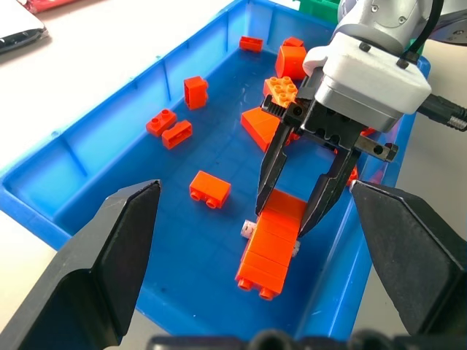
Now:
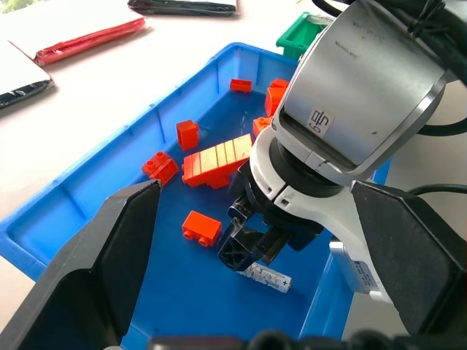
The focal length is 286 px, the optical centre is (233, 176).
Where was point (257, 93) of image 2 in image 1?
[267, 53]
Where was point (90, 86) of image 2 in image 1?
[88, 38]
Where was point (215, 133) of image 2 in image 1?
[223, 93]
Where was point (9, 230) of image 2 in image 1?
[6, 181]
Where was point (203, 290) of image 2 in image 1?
[211, 252]
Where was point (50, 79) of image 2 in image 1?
[44, 27]
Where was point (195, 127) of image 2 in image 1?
[204, 85]
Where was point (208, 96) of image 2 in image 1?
[216, 53]
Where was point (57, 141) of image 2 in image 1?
[54, 94]
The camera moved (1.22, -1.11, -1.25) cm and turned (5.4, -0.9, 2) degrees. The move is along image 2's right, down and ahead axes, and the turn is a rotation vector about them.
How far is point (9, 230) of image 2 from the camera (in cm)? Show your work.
Same point in image 1: (6, 181)
Lens distortion: too large to triangulate
Estimated depth ~ 18.0 cm
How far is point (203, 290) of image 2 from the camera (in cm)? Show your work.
Same point in image 1: (211, 252)
Lens distortion: small
Corrected for the turn = (211, 252) rotated by (-5.4, 0.9, -2) degrees = (218, 282)
Disparity in x = 218 - 203 = 15 px
Pixels from centre = 218 - 233 = -15 px
Depth = (focal length * move right - pixels from centre * move ahead) / disparity = (286 * 1.22 - (-15) * (-1.25)) / 15 = (348.92 - 18.75) / 15 = 330.17 / 15 = 22.0 cm
